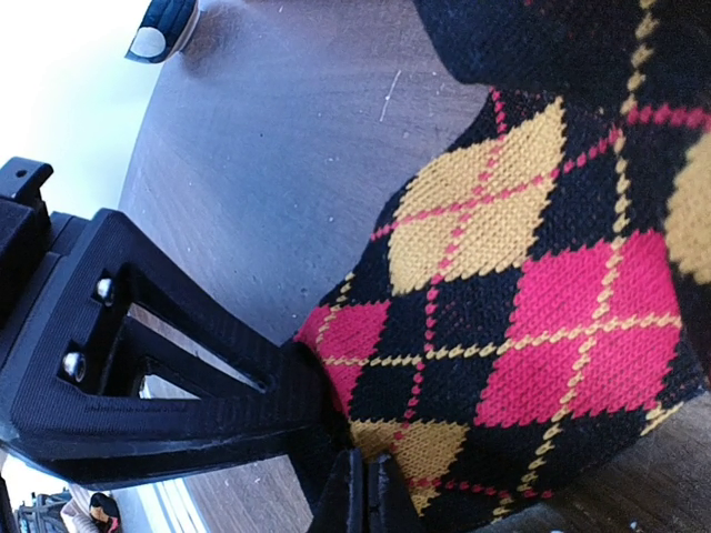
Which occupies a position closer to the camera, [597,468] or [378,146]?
[597,468]

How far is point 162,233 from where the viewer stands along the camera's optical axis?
26.6cm

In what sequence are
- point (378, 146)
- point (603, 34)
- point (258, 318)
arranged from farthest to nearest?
point (258, 318), point (378, 146), point (603, 34)

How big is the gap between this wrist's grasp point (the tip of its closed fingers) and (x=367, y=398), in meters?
0.020

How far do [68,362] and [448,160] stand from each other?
0.100m

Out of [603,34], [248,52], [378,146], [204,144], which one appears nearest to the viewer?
[603,34]

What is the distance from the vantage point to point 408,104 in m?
0.106

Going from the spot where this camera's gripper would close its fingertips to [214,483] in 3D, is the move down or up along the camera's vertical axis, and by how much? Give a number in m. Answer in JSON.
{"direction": "down", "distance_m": 0.063}

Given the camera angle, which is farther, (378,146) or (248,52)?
(248,52)

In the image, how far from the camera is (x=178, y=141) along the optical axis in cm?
27.6

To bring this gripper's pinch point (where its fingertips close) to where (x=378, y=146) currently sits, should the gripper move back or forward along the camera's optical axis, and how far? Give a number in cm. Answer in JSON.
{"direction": "forward", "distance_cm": 2.1}

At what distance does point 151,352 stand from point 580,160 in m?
0.140

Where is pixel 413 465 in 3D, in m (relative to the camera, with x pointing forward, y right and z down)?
(0.082, 0.013, 0.049)

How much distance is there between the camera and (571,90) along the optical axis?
0.206 ft

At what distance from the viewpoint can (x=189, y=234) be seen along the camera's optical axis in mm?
220

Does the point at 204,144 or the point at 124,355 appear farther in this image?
the point at 204,144

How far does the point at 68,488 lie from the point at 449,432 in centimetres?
69.0

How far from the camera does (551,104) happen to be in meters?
0.067

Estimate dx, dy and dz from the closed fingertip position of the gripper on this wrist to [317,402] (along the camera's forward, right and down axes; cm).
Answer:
(0.9, -1.4, -1.6)

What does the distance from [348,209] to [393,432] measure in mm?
68

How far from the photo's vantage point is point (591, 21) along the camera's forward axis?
2.16 inches

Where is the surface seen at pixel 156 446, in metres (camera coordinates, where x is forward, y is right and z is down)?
(0.070, -0.046, 0.041)

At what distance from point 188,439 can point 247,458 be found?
0.038m

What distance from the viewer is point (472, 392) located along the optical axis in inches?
2.89

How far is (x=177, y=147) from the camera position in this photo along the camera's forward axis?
10.90 inches

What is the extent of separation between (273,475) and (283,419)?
0.061 meters

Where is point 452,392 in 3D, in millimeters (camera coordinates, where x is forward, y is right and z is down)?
(77, 20, 28)
